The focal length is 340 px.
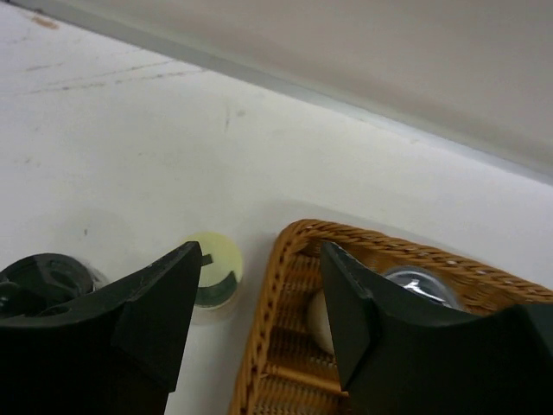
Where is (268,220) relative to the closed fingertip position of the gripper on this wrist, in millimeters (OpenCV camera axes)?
(3, -8, 196)

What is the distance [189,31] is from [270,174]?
20.6 cm

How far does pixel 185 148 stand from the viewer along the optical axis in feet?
1.173

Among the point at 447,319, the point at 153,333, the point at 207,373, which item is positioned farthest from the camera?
the point at 207,373

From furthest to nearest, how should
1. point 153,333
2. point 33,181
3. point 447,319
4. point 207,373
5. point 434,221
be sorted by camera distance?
point 434,221, point 33,181, point 207,373, point 153,333, point 447,319

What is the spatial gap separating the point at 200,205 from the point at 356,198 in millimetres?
170

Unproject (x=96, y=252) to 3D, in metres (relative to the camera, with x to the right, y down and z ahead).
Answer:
(-0.158, 0.037, 0.305)

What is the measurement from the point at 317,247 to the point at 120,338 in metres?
0.244

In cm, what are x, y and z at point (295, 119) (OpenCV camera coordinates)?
(3.0, -10.9, 39.6)

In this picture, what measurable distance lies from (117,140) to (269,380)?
27.6cm

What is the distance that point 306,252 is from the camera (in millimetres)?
319

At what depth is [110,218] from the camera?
1.044 ft

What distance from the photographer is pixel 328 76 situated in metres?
0.409

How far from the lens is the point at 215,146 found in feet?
1.197

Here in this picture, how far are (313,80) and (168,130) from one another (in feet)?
0.619

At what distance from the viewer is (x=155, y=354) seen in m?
0.096

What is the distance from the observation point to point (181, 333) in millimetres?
123

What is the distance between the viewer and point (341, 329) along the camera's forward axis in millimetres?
110

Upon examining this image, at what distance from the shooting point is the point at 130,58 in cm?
38.6

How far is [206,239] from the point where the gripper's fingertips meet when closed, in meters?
0.078

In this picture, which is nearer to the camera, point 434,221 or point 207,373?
point 207,373

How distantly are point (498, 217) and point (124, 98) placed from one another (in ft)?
1.481

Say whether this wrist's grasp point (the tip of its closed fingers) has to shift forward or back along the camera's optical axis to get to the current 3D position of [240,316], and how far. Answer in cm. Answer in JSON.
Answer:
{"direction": "forward", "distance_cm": 15.9}

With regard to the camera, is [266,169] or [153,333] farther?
[266,169]

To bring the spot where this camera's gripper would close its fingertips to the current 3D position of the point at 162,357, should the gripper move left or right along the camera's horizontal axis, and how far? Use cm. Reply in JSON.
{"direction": "left", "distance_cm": 2.8}

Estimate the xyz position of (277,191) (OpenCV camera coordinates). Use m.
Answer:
(0.008, -0.022, 0.359)
